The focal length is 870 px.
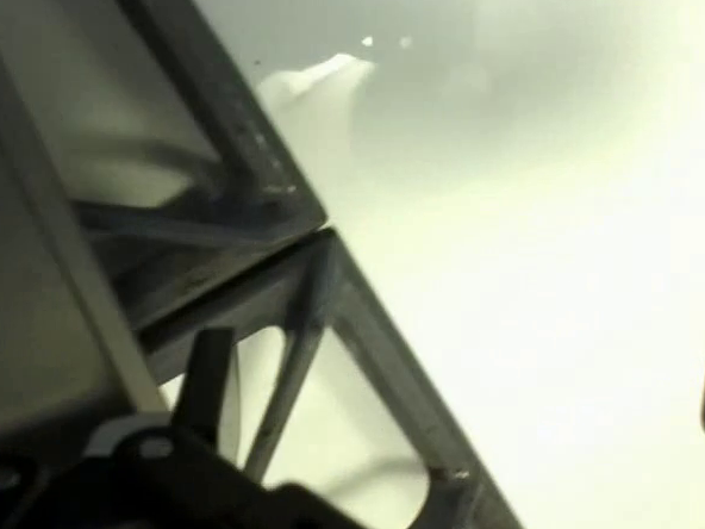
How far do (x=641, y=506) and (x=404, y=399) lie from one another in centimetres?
11.2

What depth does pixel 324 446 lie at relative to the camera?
1.071ft

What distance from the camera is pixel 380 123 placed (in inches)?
10.51

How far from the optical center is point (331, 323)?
0.29 metres

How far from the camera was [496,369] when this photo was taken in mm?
313

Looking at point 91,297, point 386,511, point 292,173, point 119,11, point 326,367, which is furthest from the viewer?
point 386,511

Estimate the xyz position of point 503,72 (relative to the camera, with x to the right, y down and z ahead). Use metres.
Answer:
(0.045, -0.058, 0.264)

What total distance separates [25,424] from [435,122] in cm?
15.4

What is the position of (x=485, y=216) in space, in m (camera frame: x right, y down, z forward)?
(0.043, -0.016, 0.286)

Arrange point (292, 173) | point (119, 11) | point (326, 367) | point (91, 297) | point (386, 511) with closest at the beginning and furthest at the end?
point (91, 297) → point (119, 11) → point (292, 173) → point (326, 367) → point (386, 511)

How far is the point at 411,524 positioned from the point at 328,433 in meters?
0.05

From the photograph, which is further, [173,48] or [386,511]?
[386,511]

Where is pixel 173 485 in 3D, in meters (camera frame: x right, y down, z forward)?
(-0.022, 0.027, 0.106)

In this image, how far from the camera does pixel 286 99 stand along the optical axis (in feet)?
0.85

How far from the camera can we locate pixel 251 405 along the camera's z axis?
0.995 feet

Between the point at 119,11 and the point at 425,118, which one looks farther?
the point at 425,118

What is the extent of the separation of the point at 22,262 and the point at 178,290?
1.96 inches

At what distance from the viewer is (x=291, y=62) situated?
25.5 centimetres

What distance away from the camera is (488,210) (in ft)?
0.94

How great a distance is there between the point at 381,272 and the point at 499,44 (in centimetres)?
8.1

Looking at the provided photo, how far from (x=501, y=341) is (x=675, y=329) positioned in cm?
6.2

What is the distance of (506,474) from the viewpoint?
33.5 cm

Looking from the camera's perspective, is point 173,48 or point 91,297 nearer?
point 91,297
